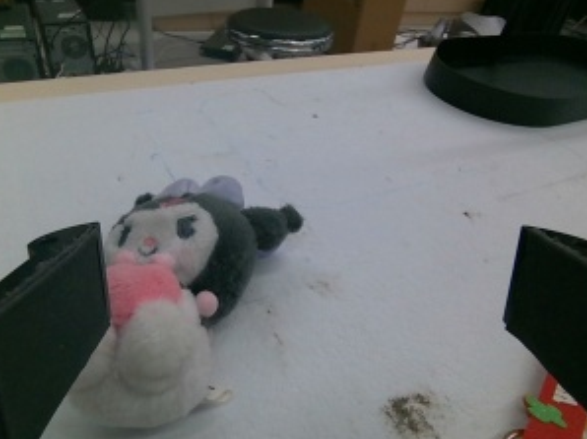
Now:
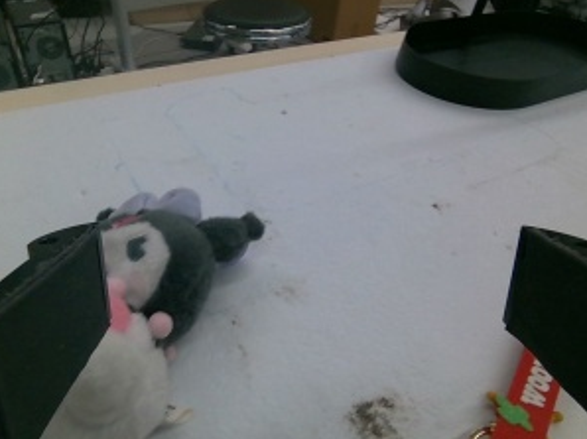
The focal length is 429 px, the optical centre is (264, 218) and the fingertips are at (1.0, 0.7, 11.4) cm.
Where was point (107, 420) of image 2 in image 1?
[158, 388]
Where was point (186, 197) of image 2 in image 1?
[229, 184]
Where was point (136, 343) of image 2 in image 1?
[188, 316]
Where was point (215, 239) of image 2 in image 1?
[258, 226]
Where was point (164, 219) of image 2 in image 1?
[211, 202]
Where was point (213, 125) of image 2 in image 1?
[246, 123]
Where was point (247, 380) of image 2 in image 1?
[283, 368]
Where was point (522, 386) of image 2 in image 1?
[554, 387]
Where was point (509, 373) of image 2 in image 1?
[541, 377]
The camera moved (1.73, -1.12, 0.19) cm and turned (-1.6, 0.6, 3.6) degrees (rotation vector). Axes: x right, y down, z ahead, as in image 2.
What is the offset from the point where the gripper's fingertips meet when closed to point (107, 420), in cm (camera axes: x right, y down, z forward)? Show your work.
Same point in image 1: (158, 388)
Lens distortion: small
Corrected for the turn = (158, 388) rotated by (1.6, -0.6, -3.6) degrees = (165, 381)
Disparity in x = 165 − 107 = 58 px
Pixels from centre = 165 − 264 = -99 px
Depth = (focal length × move right − pixels from centre × move ahead) / disparity = (429 × 1.73 − (-99) × 0.19) / 58 = (742.17 − (-18.81)) / 58 = 760.98 / 58 = 13.1 cm
Right of the camera = (x − centre x) × depth / focal length = (107 − 264) × 13.1 / 429 = -4.8 cm
Down from the camera = (y − centre y) × depth / focal length = (420 − 218) × 13.1 / 429 = 6.2 cm
From the fingertips = (right, down, depth) − fingertips = (-4.8, 6.2, 13.1) − (1.0, 0.7, 11.4) = (-5.8, 5.5, 1.7) cm
Is that point where the fingertips would close? no
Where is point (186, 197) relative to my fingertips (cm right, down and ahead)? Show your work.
Same point in image 1: (229, 184)
Lens distortion: small
Corrected for the turn = (229, 184) rotated by (1.6, -0.6, -3.6) degrees = (222, 174)
Disparity in x = 222 − 186 = 36 px
Pixels from centre = 222 − 264 = -42 px
Depth = (focal length × move right − pixels from centre × move ahead) / disparity = (429 × 1.73 − (-42) × 0.19) / 36 = (742.17 − (-7.98)) / 36 = 750.15 / 36 = 20.8 cm
Right of the camera = (x − centre x) × depth / focal length = (186 − 264) × 20.8 / 429 = -3.8 cm
Down from the camera = (y − centre y) × depth / focal length = (197 − 218) × 20.8 / 429 = -1.0 cm
From the fingertips = (right, down, depth) − fingertips = (-3.8, -1.0, 20.8) − (1.0, 0.7, 11.4) = (-4.8, -1.7, 9.4) cm
Is that point where the fingertips would close? no
